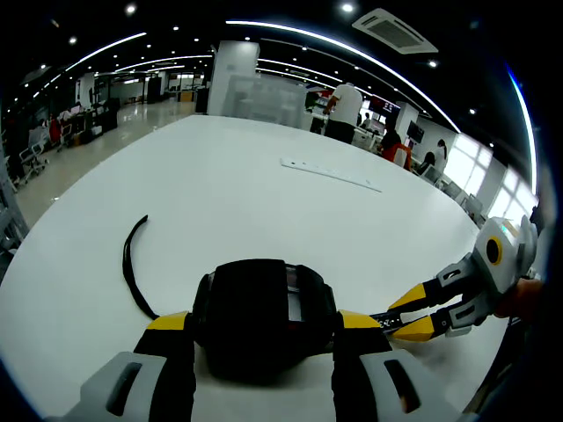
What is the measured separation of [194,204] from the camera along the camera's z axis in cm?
24.3

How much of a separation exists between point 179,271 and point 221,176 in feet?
0.664

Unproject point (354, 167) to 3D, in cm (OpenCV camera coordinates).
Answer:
(27.4, -18.6, 56.4)

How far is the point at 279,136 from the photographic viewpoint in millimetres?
637

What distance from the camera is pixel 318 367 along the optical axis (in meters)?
0.117

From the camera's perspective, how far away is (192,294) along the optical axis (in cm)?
14.8

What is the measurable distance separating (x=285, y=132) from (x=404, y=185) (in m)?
0.555

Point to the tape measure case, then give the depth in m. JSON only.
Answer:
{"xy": [263, 316], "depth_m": 0.068}

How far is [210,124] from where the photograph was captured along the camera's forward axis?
0.624 meters

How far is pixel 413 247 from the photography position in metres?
0.285

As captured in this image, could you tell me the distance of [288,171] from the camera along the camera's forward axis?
39.4 centimetres

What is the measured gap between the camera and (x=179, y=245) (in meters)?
0.185

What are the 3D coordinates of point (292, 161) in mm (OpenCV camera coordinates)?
(51, -156, 454)

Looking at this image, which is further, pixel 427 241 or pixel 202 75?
pixel 202 75

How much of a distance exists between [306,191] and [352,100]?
10.780ft

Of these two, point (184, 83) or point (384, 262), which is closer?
point (384, 262)

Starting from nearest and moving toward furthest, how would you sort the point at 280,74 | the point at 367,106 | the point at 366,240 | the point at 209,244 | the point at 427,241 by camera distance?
the point at 209,244 → the point at 366,240 → the point at 427,241 → the point at 367,106 → the point at 280,74

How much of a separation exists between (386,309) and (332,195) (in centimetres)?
23.9
